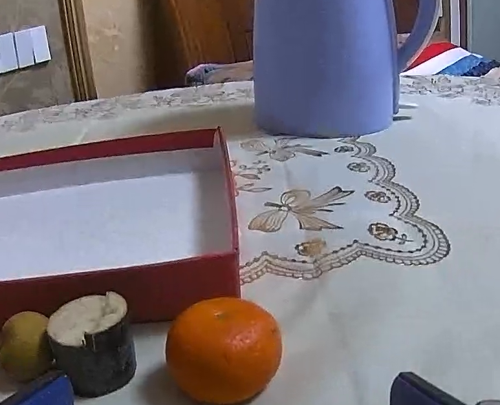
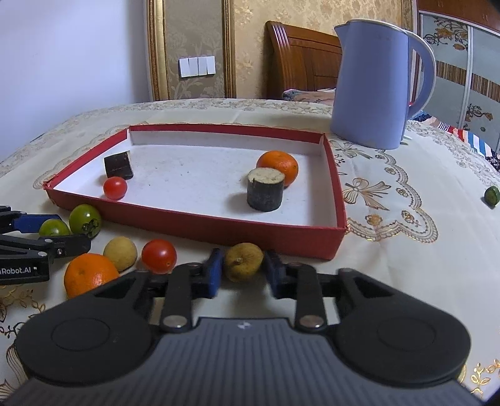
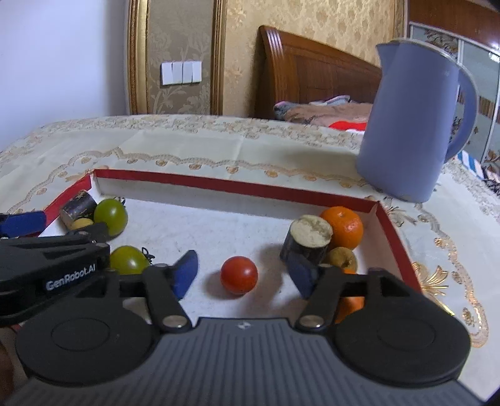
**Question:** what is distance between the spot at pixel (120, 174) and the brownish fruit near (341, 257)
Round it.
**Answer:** Around 23 centimetres, point to point.

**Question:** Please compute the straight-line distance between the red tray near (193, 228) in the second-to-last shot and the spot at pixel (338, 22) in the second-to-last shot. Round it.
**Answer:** Best guess: 187 centimetres.

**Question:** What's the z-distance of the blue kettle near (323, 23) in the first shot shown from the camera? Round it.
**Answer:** The camera is 44 centimetres from the blue kettle near (323, 23) in the first shot shown.

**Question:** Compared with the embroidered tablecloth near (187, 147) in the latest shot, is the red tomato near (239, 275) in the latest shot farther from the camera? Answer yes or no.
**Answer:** no

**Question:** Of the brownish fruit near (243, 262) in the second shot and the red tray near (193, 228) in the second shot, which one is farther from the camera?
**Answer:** The red tray, it's more distant.

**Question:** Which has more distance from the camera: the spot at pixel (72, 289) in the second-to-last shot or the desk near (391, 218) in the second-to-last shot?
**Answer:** The desk near (391, 218) in the second-to-last shot is further away.

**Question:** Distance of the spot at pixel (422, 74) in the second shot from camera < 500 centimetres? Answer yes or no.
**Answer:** yes

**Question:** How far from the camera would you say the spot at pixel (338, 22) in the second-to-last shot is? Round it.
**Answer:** Roughly 125 centimetres from the viewpoint.

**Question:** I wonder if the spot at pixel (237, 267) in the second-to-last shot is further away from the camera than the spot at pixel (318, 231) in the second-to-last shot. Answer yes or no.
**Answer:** no

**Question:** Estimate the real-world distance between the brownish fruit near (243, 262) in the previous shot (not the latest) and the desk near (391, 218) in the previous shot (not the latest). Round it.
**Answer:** It's about 17 centimetres.

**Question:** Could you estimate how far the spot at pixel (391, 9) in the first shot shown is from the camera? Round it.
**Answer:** I'd say 46 centimetres.

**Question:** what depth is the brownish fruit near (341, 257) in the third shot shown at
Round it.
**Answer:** It's 16 centimetres away.

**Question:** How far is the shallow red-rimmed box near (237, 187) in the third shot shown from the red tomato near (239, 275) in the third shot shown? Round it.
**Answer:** About 10 centimetres, straight-line.

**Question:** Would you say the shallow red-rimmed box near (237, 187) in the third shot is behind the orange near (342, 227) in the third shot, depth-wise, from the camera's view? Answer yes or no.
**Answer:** yes

